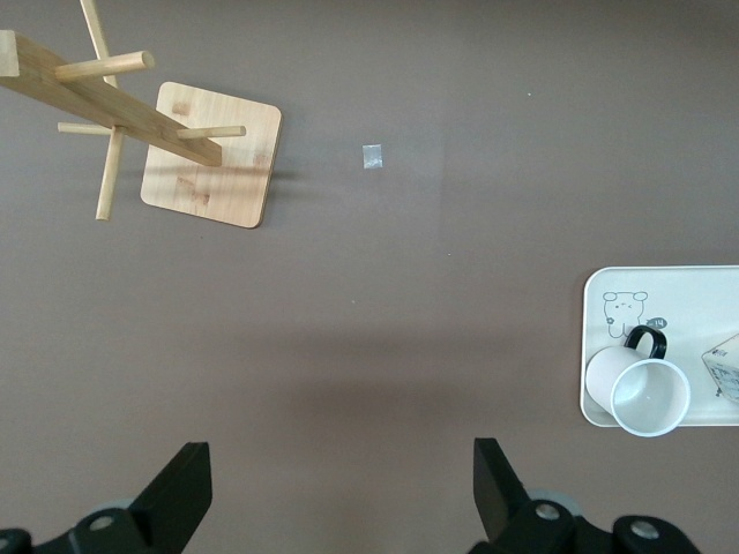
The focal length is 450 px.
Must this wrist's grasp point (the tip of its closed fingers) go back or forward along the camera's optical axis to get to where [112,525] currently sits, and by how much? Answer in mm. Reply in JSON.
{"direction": "back", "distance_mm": 62}

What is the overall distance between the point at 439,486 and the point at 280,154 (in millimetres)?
503

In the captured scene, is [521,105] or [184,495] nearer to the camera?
[184,495]

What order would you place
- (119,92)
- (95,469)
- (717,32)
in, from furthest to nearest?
(95,469), (717,32), (119,92)

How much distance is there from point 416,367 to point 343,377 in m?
0.10

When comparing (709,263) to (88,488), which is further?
(88,488)

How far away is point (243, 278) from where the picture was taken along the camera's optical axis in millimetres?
601

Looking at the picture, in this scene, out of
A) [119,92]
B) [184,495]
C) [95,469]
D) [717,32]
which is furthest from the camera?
[95,469]

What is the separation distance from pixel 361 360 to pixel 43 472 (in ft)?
1.59

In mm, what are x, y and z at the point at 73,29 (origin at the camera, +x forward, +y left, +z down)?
(571, 385, -325)

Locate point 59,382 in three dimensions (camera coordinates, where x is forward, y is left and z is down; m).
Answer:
(0.619, 0.438, 0.141)

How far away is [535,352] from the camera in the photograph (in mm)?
603

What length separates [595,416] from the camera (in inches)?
23.72

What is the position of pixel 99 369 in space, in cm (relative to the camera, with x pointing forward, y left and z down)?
(61.6, 38.0, 12.2)

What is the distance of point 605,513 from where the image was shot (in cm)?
62.2

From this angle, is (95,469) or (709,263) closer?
(709,263)

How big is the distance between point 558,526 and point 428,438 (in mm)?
544

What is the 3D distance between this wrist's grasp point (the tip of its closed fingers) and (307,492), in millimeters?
526

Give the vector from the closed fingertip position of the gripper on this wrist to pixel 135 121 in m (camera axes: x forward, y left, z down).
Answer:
(0.210, 0.190, -0.198)

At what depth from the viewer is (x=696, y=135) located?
57.2 cm

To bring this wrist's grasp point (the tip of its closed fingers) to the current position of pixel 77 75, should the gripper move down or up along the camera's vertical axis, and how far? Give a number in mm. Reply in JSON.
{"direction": "up", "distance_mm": 190}

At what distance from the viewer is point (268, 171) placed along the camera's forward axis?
0.58m

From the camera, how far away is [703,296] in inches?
23.24

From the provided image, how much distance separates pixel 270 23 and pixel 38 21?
29.7cm

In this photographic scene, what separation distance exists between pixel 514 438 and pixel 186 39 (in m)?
0.69

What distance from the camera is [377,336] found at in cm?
60.5

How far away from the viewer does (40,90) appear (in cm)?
27.7
